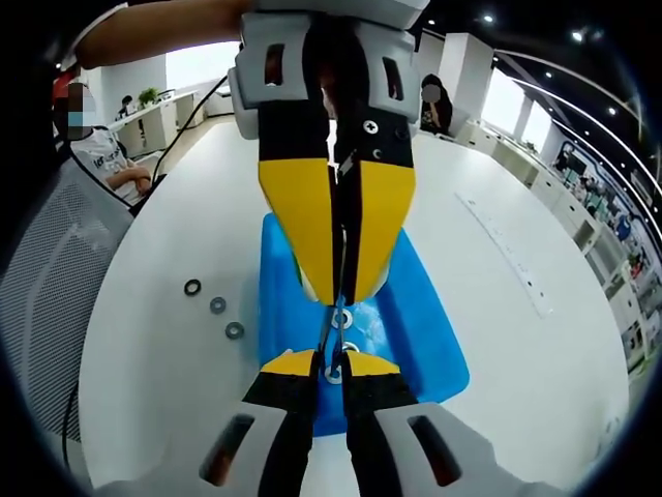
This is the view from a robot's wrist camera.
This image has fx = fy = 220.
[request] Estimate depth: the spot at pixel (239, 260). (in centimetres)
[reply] 20.9 centimetres
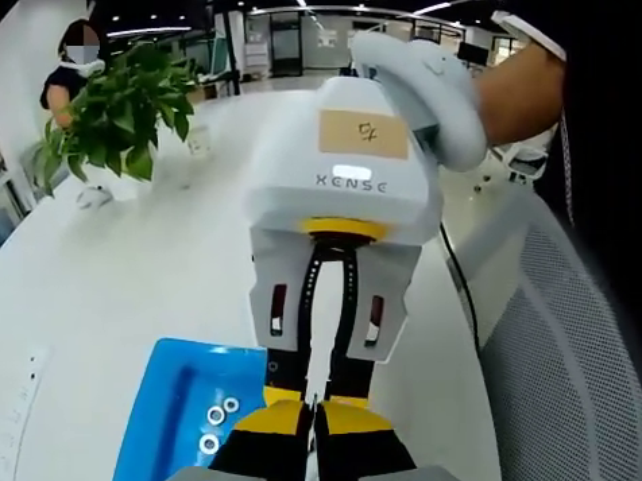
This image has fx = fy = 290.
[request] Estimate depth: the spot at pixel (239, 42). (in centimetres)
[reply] 479.7 centimetres
